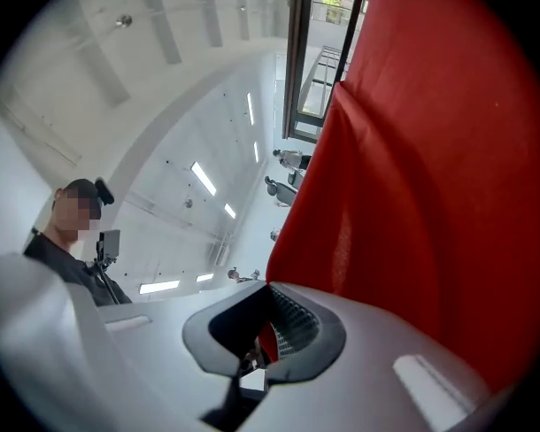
camera range to pixel (149, 165): 2.13 m.
pixel (199, 105) compared to pixel (212, 249), nearer: Pixel (199, 105).
depth of pixel (206, 243): 5.12 m.
